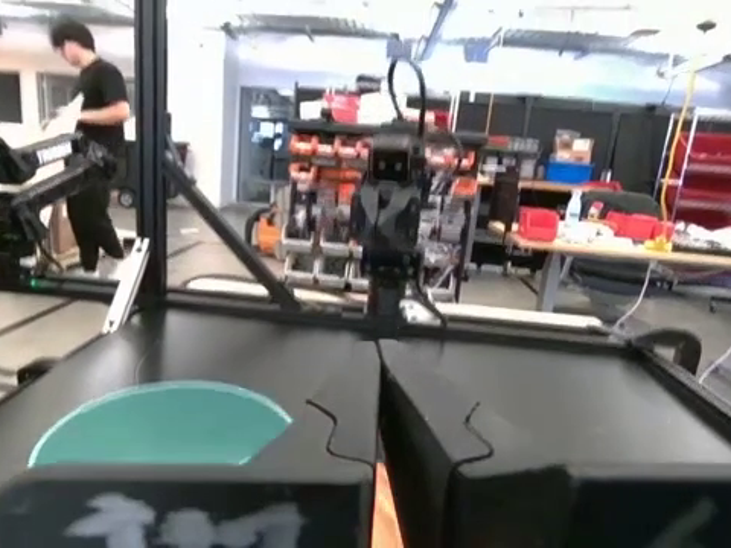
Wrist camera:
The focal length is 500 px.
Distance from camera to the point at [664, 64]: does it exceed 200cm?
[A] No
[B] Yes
[B] Yes
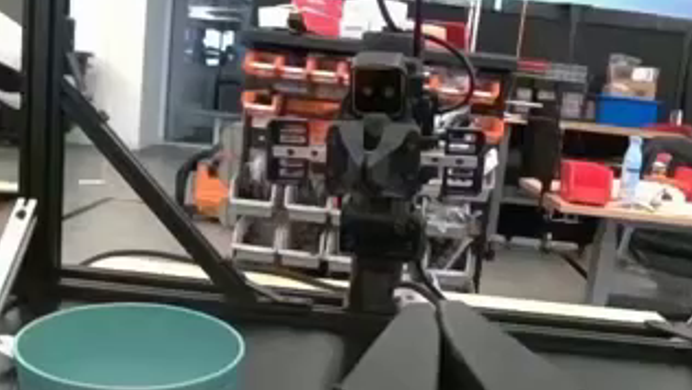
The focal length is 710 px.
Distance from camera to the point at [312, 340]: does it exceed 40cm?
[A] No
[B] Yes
[B] Yes
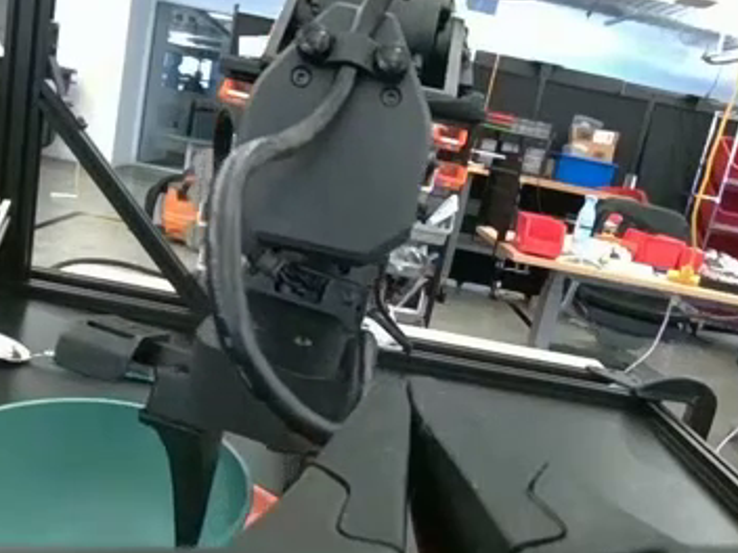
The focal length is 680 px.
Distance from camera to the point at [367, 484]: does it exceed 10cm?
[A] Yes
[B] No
[B] No
